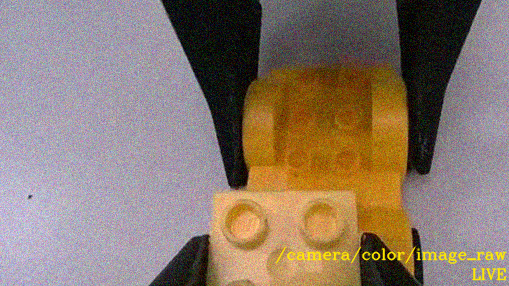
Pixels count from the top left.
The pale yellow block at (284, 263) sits 0.086 m from the camera.
